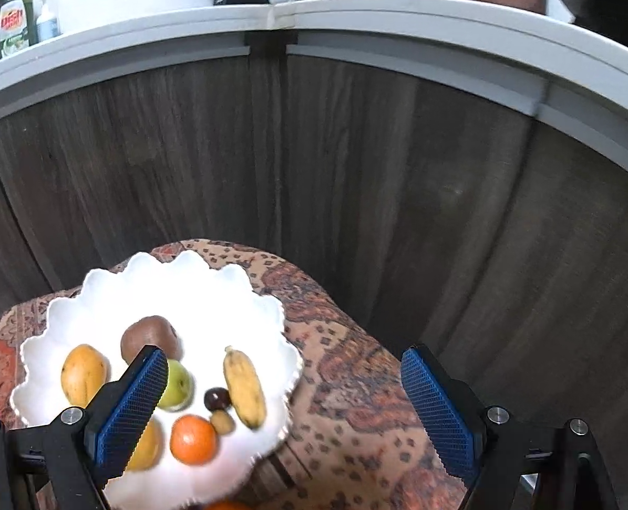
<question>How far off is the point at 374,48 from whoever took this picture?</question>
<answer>27.9 cm</answer>
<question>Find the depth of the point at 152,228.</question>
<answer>47.3 cm</answer>
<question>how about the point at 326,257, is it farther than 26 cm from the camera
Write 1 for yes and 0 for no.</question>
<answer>1</answer>
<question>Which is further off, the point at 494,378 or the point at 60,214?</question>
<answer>the point at 60,214</answer>
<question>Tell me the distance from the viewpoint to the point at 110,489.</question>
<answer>17.2 cm</answer>
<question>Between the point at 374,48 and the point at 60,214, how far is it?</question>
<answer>46.5 cm</answer>
